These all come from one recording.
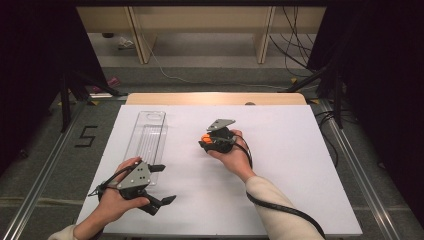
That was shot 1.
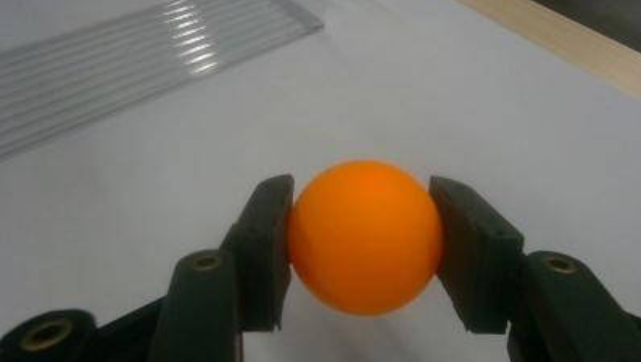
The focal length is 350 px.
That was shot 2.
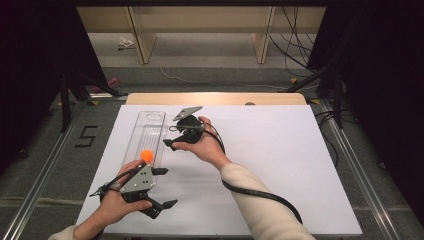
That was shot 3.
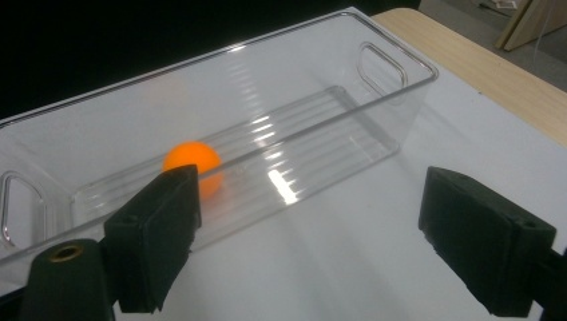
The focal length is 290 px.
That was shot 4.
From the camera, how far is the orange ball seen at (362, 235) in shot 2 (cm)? 6.8
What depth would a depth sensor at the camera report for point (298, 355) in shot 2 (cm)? 13.1
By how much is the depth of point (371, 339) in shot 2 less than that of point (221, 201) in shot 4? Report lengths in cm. 3.5
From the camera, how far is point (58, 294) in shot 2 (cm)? 14.3
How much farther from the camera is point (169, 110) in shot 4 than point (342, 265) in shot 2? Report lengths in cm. 14.4
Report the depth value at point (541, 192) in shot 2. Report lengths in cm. 17.5
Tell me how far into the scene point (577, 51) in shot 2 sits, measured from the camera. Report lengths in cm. 28.0
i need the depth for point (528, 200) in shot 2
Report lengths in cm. 17.2
